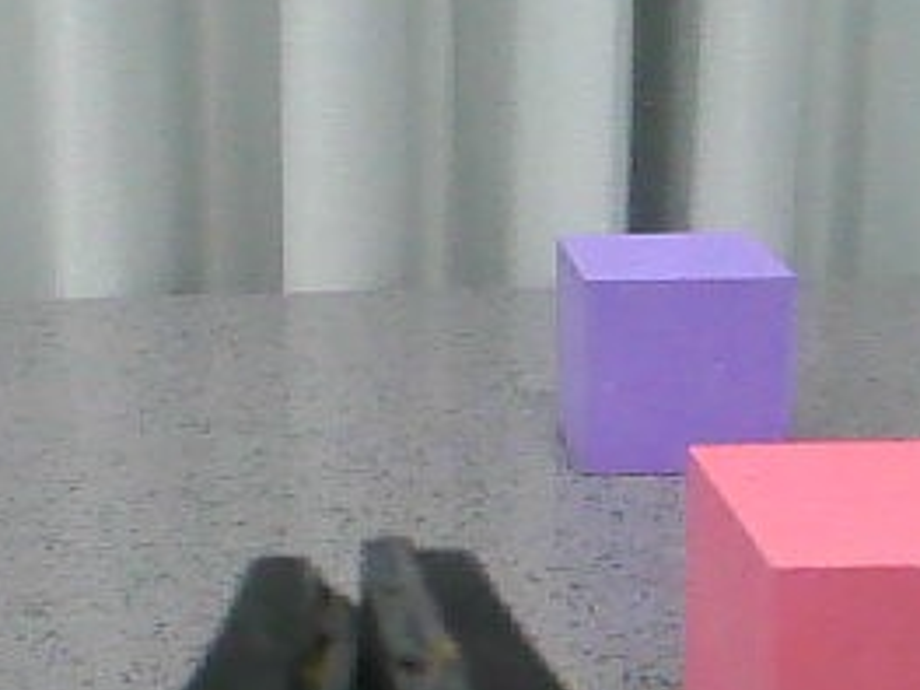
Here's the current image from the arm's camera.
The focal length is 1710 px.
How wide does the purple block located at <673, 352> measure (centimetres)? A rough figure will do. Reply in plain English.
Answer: The purple block located at <673, 352> measures 7 cm across.
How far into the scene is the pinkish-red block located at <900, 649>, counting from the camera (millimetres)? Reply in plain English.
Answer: In camera coordinates, the pinkish-red block located at <900, 649> has a depth of 295 mm.
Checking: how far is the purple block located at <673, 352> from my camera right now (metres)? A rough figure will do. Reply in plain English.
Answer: Measured from the camera, the purple block located at <673, 352> is 0.49 m away.
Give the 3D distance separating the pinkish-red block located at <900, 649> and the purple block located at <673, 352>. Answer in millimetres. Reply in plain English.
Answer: Going straight from the pinkish-red block located at <900, 649> to the purple block located at <673, 352> covers 204 mm.
